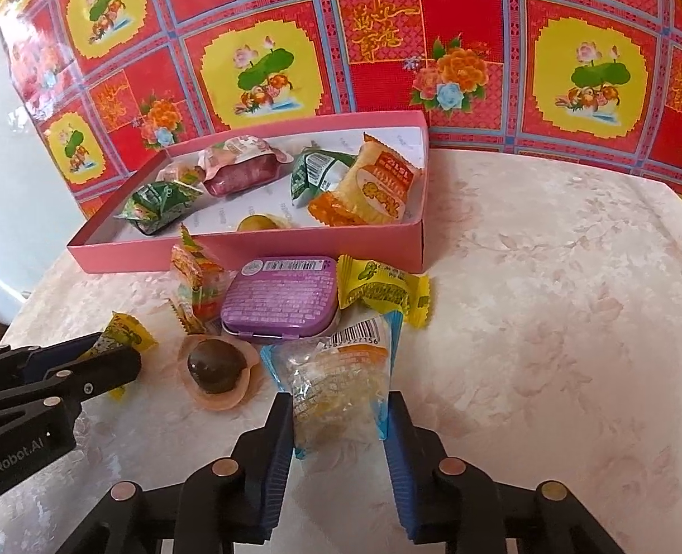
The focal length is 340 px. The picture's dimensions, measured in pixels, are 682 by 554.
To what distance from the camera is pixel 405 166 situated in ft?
0.682

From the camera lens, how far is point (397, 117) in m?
0.272

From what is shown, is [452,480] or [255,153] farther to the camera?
[255,153]

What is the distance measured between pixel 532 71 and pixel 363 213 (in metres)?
0.205

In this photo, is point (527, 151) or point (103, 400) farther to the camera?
point (527, 151)

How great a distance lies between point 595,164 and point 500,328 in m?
0.243

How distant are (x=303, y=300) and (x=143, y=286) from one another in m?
0.133

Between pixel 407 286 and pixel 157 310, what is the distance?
146 millimetres

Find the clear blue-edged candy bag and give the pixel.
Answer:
(334,385)

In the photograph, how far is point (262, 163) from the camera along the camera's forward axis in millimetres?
258

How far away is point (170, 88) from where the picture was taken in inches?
10.99

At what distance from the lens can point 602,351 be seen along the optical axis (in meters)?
0.122

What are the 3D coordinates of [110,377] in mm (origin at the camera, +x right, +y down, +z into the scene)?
(-105, 43, 126)

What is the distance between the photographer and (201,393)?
14.0 centimetres

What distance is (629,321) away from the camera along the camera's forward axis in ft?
0.419

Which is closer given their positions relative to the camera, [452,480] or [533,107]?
[452,480]

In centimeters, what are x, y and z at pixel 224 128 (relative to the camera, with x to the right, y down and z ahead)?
(-11.6, -15.3, 31.1)

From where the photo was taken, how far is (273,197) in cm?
25.2
